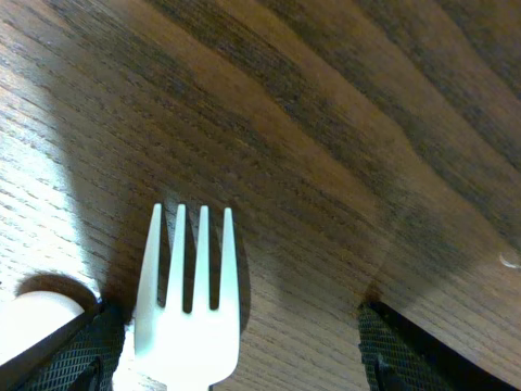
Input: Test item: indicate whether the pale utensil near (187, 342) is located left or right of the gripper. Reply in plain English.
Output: With the gripper as reference, the pale utensil near (187, 342) sits to the left.
